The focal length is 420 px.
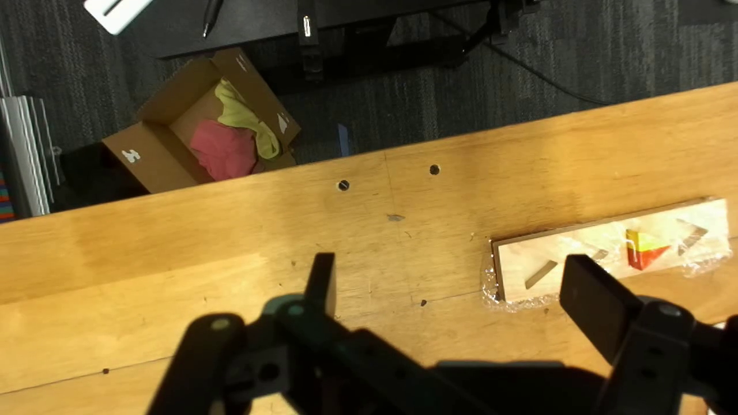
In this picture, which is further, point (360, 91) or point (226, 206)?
point (360, 91)

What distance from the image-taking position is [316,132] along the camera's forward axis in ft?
4.05

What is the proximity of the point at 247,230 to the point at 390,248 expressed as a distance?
125 millimetres

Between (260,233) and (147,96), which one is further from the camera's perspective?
(147,96)

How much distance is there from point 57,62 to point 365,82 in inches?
32.98

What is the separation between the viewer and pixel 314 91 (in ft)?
3.99

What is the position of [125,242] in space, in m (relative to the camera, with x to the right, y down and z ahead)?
(-0.206, 0.027, 0.357)

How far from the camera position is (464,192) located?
0.37m

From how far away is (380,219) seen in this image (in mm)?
372

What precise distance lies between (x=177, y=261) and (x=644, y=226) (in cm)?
41.1

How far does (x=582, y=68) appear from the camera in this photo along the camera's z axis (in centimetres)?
126.7

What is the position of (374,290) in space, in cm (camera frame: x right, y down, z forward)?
(0.3, 7.3, 38.0)

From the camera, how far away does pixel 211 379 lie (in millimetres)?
86

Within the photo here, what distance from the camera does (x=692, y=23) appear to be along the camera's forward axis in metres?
1.28

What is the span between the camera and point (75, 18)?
3.732ft

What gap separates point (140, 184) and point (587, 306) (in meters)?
1.26

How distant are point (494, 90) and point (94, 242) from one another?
114.5 centimetres

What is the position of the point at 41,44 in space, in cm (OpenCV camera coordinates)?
(-88.7, -44.5, 114.0)

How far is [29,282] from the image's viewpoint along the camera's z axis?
0.35m

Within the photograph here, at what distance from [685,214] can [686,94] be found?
107 mm
